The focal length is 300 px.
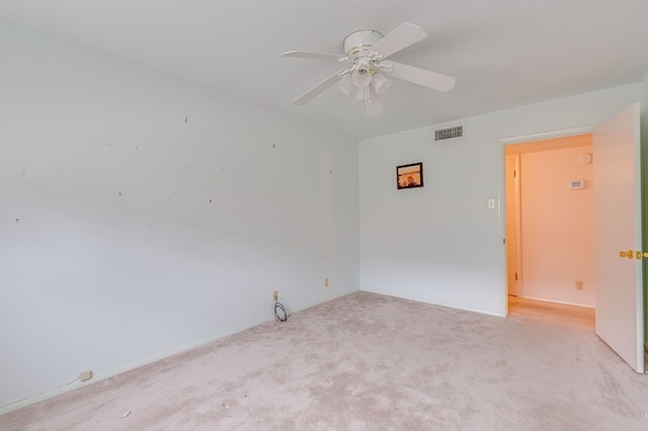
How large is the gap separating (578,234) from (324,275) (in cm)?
338

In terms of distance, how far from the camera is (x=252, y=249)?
3.17 metres

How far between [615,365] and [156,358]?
3.58 meters

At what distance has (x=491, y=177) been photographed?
347 cm

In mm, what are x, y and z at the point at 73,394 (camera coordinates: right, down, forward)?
(-1676, 1195, 1990)

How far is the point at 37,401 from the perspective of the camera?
1902 millimetres

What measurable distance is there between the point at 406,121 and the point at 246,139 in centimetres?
198

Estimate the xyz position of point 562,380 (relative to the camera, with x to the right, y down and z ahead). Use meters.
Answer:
(1.66, 1.15, 2.07)

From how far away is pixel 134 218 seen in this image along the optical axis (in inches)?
91.8

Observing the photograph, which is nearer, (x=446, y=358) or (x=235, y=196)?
(x=446, y=358)

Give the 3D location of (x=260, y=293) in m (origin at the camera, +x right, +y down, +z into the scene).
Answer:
(-0.69, 0.85, 3.23)

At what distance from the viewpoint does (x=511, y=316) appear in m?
3.44

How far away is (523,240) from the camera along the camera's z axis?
4.32m

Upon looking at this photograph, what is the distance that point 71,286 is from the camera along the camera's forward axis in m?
2.04

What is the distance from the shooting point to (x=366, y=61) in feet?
5.83

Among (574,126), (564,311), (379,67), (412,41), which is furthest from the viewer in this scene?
(564,311)

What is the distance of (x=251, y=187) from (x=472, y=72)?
229cm

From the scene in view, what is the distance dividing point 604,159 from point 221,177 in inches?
137

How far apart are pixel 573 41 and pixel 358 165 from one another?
2.89 meters

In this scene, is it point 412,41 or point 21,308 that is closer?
point 412,41

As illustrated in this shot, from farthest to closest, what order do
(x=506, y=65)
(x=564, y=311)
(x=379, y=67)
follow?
1. (x=564, y=311)
2. (x=506, y=65)
3. (x=379, y=67)

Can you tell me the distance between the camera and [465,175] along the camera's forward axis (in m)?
3.67

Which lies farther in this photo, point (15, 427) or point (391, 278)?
point (391, 278)
